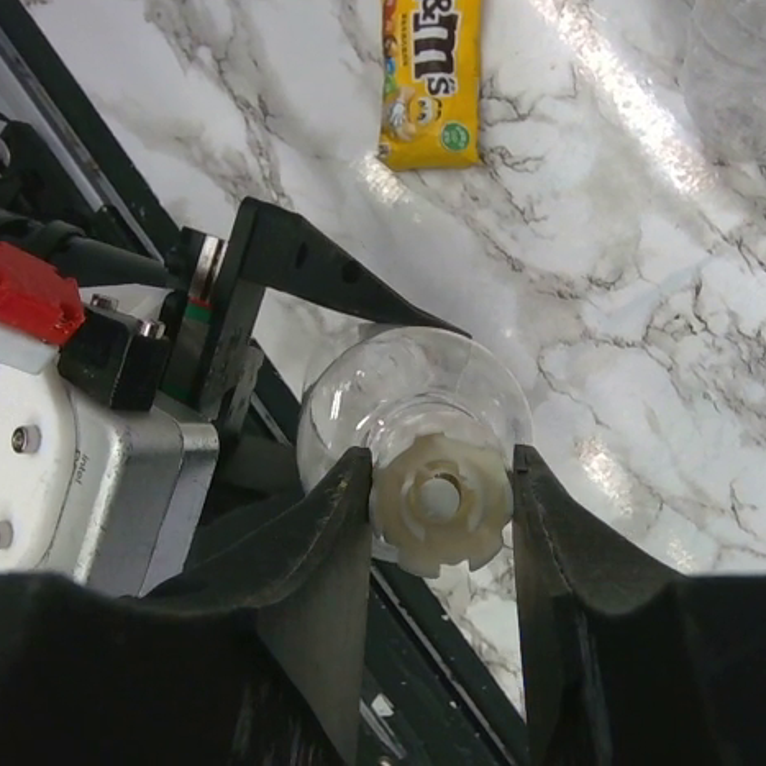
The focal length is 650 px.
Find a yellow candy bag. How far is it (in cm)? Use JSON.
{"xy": [432, 15], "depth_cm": 33.3}
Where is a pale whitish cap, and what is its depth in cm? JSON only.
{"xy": [440, 504], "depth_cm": 13.1}
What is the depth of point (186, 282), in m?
0.176
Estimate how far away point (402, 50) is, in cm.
34.1
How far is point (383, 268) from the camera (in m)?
0.392
